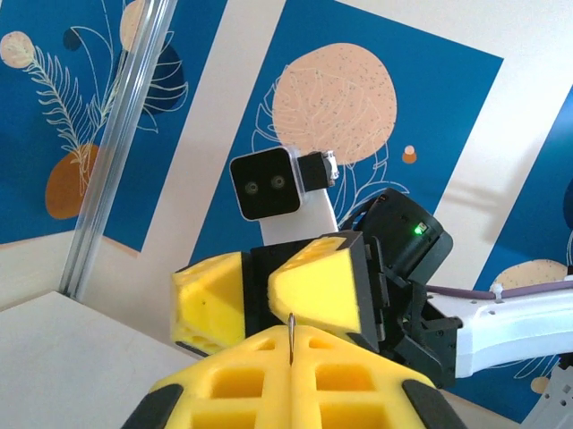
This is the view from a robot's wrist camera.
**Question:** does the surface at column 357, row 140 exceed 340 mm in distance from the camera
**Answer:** Yes

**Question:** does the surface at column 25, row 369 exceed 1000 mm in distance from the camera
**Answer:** No

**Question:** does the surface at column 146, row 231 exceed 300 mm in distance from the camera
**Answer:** Yes

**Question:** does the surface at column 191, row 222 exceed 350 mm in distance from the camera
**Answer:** Yes

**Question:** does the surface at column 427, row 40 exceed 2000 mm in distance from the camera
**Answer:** No

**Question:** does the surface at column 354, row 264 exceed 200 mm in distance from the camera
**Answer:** No

